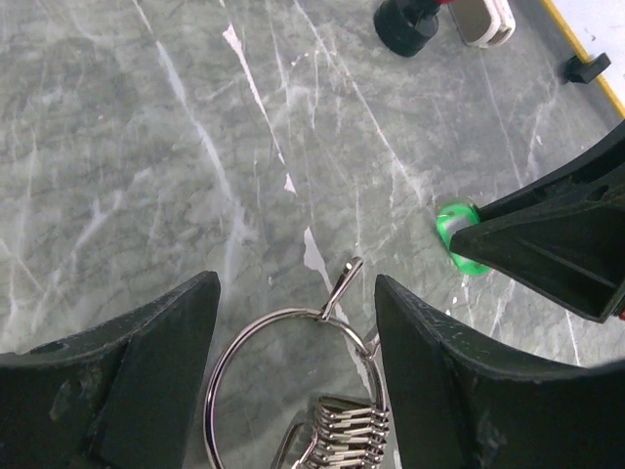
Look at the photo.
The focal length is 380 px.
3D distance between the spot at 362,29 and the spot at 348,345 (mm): 205
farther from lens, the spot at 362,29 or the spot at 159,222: spot at 362,29
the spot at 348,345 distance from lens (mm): 183
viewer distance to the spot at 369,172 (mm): 221
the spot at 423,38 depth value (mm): 258
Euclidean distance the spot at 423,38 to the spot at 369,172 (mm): 112
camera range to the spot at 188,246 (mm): 159
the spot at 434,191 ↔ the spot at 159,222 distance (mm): 167
